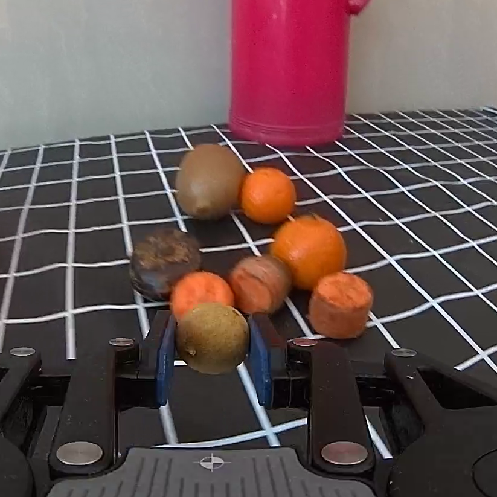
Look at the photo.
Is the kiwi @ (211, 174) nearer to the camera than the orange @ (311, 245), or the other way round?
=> orange
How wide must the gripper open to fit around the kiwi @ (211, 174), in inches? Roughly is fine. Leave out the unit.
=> 2
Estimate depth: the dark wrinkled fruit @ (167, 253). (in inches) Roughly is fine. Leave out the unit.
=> 9
